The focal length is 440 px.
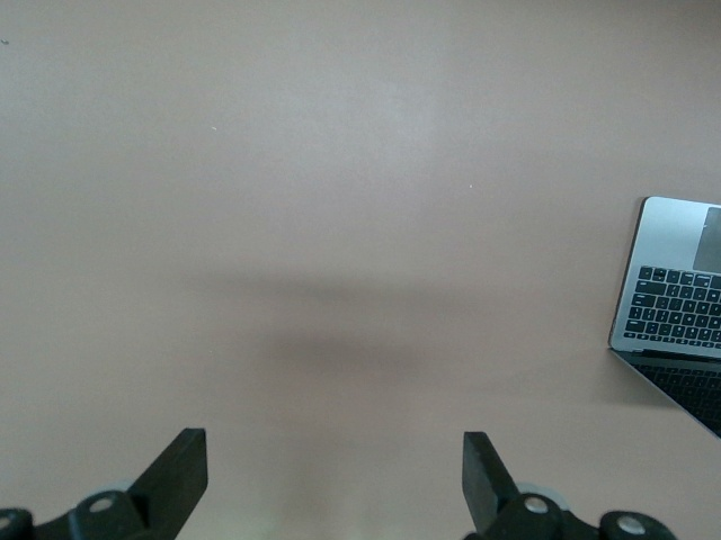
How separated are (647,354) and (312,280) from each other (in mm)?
472

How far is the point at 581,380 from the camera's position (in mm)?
611

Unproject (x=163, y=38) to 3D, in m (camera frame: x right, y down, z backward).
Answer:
(-0.239, -0.282, -0.516)

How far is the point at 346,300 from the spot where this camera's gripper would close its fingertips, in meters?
0.42

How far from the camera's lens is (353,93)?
532 mm

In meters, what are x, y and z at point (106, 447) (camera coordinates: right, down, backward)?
(-0.368, 0.246, -0.617)

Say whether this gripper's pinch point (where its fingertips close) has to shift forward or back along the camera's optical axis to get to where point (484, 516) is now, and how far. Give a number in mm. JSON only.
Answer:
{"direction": "back", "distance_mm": 42}

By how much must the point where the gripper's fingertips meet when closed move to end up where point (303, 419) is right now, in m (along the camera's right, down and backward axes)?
(-0.075, 0.141, -0.449)

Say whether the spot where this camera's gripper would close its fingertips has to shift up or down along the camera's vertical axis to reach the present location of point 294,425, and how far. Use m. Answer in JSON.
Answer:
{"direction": "down", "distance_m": 0.151}

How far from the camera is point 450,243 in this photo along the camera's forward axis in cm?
57.0

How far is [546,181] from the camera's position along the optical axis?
1.827ft

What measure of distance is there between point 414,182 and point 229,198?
235 mm

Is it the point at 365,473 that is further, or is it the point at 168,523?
the point at 365,473

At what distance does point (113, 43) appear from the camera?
517mm

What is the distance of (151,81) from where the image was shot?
52.5 centimetres

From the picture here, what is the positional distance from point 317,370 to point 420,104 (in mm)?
373

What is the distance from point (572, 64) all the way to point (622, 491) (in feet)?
1.99

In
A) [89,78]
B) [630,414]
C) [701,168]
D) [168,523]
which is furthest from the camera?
[630,414]

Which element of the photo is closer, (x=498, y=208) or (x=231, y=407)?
(x=498, y=208)

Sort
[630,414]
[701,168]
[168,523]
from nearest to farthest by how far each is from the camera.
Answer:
1. [168,523]
2. [701,168]
3. [630,414]

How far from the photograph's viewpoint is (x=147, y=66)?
1.713 ft

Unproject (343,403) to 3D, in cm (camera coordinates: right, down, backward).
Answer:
(-2.9, 18.0, -61.0)

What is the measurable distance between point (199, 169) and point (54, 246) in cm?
21.9

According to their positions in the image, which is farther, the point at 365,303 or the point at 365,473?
the point at 365,473

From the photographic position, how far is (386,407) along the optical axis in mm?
612

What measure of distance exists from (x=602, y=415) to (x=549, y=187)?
338mm

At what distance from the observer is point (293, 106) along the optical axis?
53.4 cm
